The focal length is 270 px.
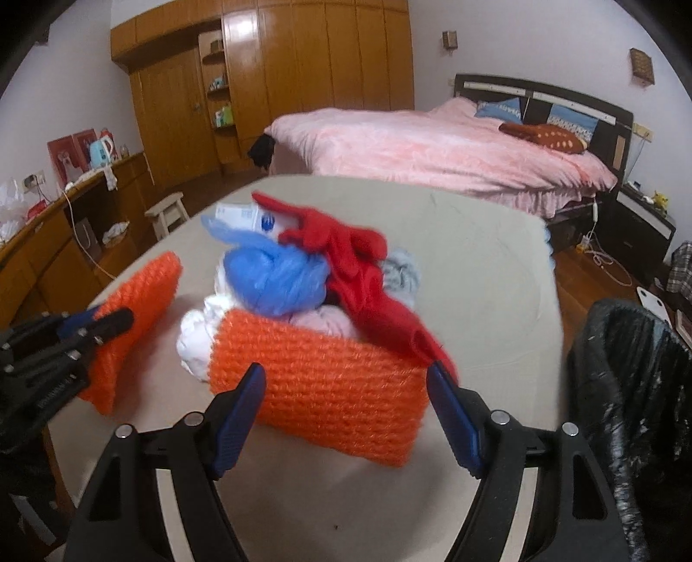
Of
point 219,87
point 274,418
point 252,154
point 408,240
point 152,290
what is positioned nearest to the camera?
point 274,418

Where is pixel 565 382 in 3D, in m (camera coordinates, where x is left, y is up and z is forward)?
(-0.166, -0.066, 0.141)

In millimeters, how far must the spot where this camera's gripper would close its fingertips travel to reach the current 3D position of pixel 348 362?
6

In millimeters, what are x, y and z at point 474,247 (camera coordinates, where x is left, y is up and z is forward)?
(-148, 55, 279)

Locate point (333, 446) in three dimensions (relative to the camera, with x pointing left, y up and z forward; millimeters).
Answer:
(7, -84, 130)

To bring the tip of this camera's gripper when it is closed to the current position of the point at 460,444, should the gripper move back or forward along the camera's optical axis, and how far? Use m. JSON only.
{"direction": "back", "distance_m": 0.062}

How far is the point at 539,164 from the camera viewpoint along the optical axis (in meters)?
0.73

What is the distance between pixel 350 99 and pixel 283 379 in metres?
3.46

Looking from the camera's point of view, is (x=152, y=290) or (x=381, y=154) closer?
(x=152, y=290)

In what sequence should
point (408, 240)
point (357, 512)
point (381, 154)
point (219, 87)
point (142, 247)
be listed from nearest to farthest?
point (357, 512)
point (408, 240)
point (381, 154)
point (142, 247)
point (219, 87)

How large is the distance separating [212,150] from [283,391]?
3.73m

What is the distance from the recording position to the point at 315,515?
0.344ft

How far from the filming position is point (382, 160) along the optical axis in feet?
2.00

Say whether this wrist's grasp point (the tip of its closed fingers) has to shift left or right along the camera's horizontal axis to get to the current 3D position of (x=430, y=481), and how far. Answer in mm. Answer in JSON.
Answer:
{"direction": "right", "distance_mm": 45}

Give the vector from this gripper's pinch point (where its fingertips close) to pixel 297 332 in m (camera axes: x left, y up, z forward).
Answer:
(0.029, 0.015, 0.018)

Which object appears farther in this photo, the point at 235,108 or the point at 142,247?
the point at 235,108

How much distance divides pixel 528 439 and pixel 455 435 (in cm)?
2.5

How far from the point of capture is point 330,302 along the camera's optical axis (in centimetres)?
17.6

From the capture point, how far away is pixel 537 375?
15.3 cm

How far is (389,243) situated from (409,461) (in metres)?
0.23

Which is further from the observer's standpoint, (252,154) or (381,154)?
(252,154)

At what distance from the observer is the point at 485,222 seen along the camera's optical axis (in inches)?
12.78

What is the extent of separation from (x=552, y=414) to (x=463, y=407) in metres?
0.12

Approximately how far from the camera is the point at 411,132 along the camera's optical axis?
2.629ft

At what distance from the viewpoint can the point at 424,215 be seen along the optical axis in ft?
1.12

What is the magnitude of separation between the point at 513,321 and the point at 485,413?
15.7 centimetres

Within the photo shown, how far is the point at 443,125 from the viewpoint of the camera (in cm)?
117.3
